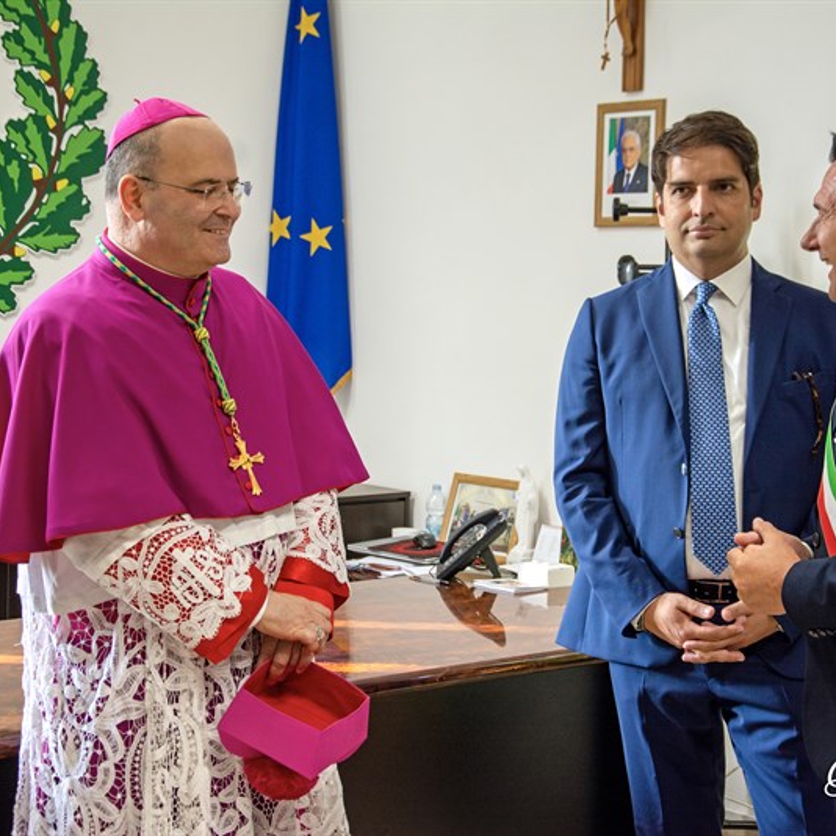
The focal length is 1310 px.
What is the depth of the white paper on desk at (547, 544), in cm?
430.9
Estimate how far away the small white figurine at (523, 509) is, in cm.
444.9
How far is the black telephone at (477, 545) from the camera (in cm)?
366.0
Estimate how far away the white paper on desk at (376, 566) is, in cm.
414.8
